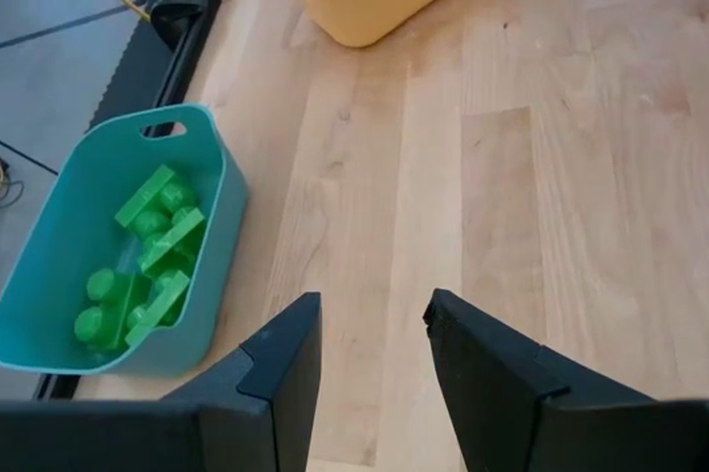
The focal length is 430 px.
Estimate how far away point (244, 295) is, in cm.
32.5
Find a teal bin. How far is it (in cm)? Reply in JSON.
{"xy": [77, 244], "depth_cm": 34.6}
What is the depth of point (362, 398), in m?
0.260
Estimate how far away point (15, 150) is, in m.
2.246
